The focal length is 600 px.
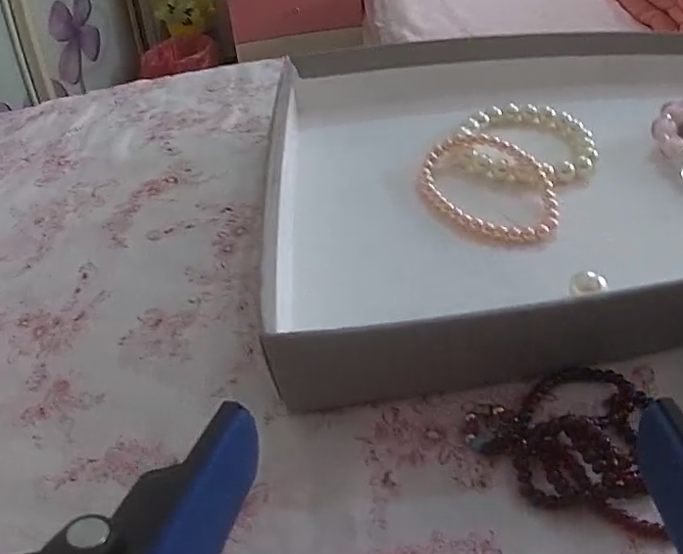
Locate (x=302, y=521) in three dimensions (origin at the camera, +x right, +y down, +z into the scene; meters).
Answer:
(-0.012, 0.066, 0.153)

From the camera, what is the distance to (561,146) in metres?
0.270

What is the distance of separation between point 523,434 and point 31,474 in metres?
0.157

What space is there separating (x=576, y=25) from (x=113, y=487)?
1.356 m

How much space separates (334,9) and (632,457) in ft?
6.123

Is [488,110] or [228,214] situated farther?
[488,110]

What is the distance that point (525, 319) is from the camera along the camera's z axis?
155 mm

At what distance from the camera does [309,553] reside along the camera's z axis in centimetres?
14.6

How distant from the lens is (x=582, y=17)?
124.3 centimetres

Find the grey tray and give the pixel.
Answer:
(296,168)

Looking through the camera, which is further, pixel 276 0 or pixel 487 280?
pixel 276 0

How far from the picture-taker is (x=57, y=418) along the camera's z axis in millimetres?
190

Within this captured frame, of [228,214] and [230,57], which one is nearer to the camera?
[228,214]

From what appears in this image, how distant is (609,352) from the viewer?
17.0cm

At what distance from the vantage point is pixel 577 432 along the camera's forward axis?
0.507 ft

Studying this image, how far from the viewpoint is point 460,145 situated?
0.266 meters

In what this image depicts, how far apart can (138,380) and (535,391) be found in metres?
0.131

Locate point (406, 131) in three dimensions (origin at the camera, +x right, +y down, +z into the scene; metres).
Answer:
(0.031, -0.073, 0.296)
